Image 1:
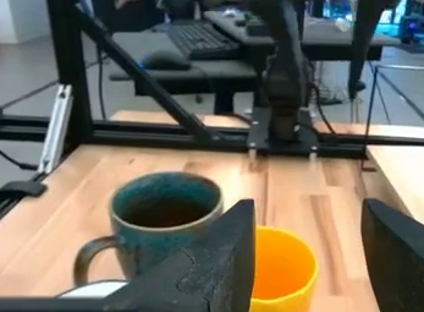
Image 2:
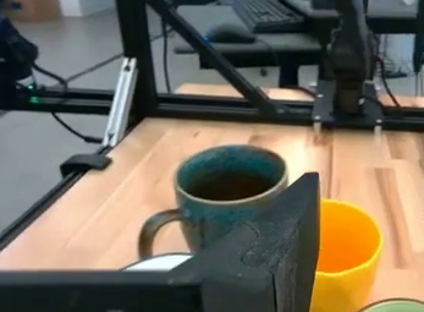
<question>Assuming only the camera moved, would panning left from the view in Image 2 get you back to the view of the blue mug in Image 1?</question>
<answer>No</answer>
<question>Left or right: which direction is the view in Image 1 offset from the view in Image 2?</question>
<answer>Right</answer>
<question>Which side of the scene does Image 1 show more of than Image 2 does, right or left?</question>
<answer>Right</answer>
